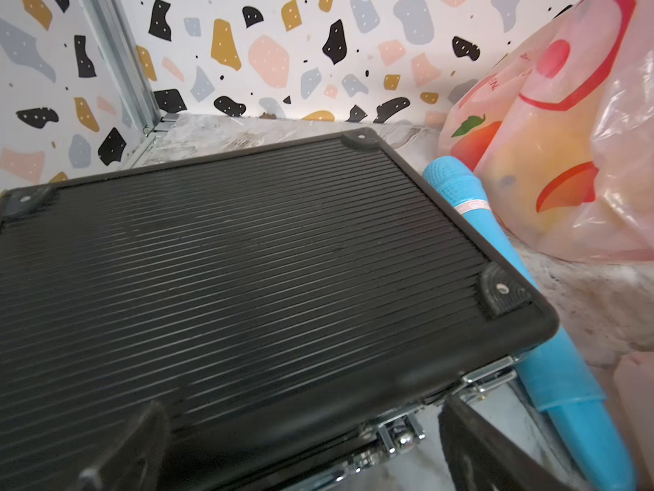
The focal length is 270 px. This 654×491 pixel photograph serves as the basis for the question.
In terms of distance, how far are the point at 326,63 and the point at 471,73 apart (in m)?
0.19

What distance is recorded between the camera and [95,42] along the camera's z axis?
35.0cm

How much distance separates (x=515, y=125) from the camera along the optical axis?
23.8 cm

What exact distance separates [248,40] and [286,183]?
0.27 m

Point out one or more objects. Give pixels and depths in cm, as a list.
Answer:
- black case (212, 264): 14.8 cm
- blue microphone-like tube (561, 372): 16.0 cm

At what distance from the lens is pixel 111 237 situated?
15.4 centimetres

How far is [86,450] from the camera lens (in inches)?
3.52

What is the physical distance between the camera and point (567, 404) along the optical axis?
0.501 feet

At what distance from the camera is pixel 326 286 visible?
0.473 feet

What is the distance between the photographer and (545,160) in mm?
225

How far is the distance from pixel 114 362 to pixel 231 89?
1.264ft

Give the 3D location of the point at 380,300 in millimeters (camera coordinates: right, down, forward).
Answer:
(26, 27, 141)

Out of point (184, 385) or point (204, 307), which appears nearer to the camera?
point (184, 385)

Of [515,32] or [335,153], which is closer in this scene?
[335,153]

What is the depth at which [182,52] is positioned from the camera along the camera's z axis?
0.36m

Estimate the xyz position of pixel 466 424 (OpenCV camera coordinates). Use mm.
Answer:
(39, 47, 79)

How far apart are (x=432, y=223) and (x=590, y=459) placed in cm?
13.3

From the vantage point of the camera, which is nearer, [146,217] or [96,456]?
[96,456]
